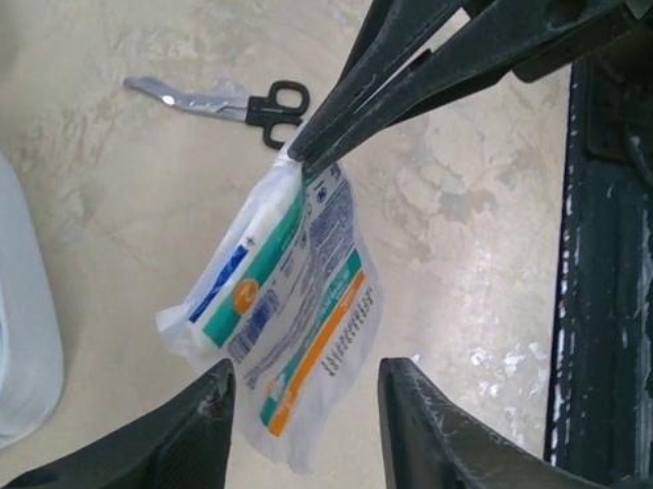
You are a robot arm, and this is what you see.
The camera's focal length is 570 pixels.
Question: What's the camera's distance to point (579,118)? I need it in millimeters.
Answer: 471 millimeters.

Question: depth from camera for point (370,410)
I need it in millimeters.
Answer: 377 millimeters.

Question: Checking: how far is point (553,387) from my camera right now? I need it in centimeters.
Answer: 39.0 centimeters.

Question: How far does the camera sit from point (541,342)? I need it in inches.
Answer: 15.8 inches.

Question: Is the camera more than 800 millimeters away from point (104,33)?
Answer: No.

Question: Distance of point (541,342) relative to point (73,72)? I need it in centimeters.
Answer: 41.5 centimeters.

